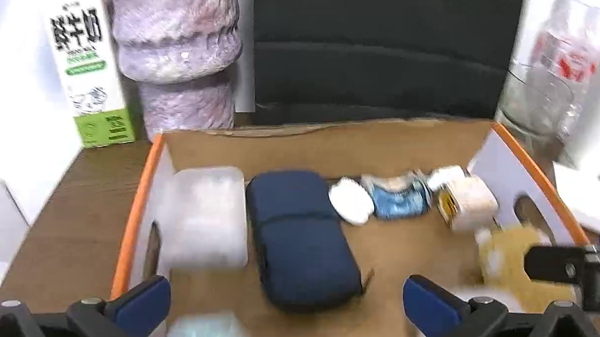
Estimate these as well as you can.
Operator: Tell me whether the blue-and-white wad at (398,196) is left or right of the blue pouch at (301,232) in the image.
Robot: right
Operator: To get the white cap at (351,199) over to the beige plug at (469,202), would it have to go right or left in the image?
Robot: right
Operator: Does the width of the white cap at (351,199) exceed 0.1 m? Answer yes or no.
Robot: no
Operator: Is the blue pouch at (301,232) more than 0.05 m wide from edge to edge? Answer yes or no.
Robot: yes
